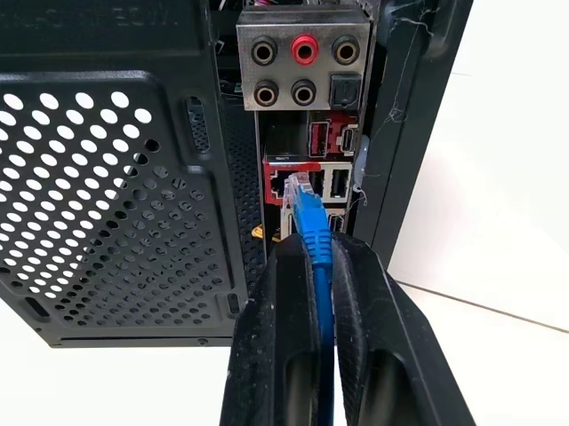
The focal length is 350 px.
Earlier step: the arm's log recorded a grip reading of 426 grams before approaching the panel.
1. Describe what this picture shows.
A black gripper holds a blue network cable in front of the ports on the back of a black computer case.
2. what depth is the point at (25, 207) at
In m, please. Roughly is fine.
about 0.13m
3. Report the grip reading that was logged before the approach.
The logged grip reading was 426 grams.
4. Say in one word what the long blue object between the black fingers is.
cable
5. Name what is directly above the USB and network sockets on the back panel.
the round audio jacks
